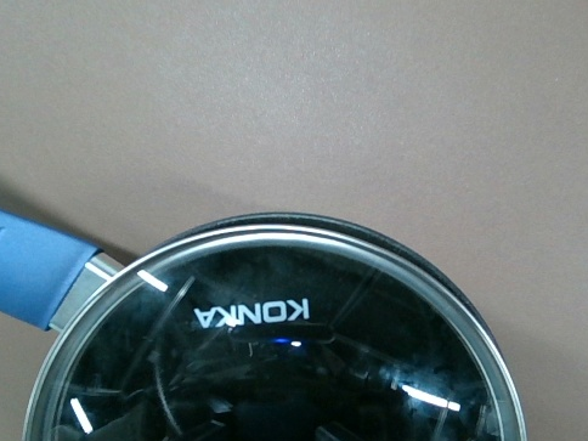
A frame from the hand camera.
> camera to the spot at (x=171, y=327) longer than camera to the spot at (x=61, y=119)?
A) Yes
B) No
B
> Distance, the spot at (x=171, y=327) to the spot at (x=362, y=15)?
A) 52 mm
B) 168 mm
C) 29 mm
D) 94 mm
B
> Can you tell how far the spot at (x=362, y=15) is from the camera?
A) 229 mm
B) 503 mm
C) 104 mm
A
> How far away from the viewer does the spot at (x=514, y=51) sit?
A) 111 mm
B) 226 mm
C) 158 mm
B
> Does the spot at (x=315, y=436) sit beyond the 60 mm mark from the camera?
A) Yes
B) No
A
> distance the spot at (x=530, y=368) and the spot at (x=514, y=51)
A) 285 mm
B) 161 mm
B
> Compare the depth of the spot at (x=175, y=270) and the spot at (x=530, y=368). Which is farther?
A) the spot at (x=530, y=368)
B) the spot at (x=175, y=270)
A
